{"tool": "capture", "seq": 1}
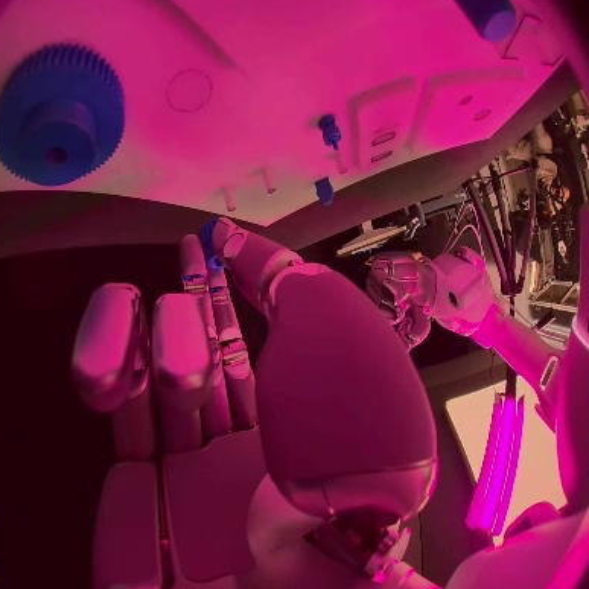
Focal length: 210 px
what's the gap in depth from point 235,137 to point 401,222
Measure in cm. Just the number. 133.4
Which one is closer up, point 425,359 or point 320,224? point 320,224
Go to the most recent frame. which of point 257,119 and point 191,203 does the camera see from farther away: point 191,203
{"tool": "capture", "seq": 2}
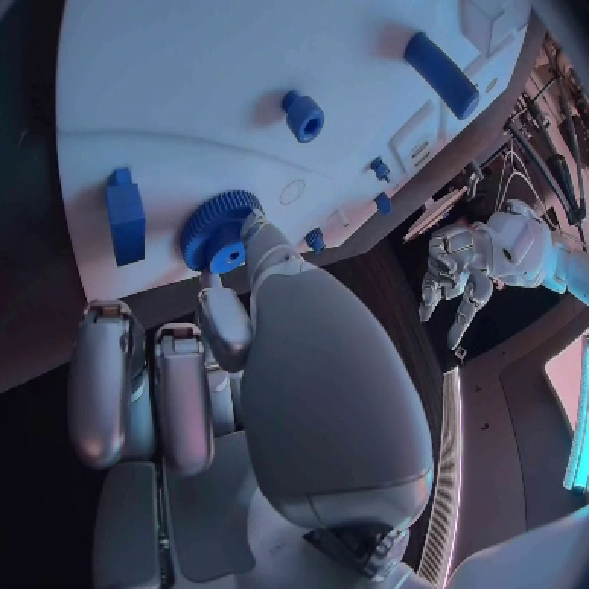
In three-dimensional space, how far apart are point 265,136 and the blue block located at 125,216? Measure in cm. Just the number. 6.2
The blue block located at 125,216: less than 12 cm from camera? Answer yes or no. Yes.
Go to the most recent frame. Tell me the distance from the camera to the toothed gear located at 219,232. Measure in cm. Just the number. 11.6
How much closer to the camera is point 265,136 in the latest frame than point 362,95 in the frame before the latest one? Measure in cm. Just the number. 3.7
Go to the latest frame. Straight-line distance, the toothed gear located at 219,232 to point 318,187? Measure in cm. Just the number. 9.5
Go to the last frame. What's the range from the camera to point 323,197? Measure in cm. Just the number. 18.8
